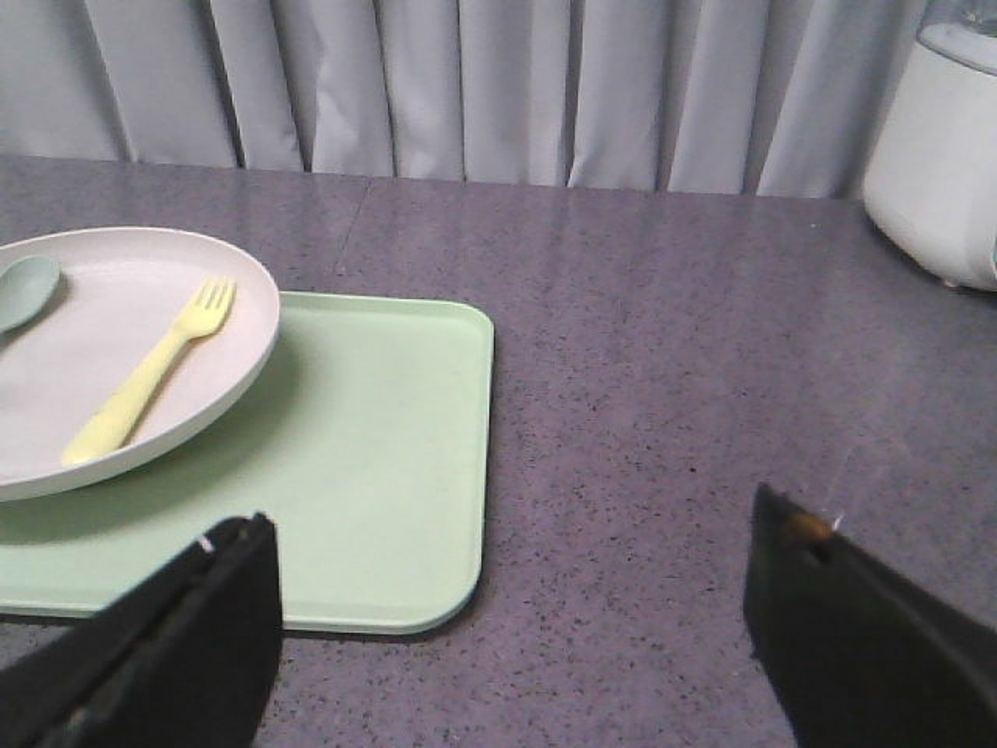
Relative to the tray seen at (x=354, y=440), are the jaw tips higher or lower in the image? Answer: In the image, the jaw tips appear lower than the tray seen at (x=354, y=440).
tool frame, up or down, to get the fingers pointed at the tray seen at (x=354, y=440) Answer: It's down.
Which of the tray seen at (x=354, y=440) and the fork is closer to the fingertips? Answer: The tray is the nearer one.
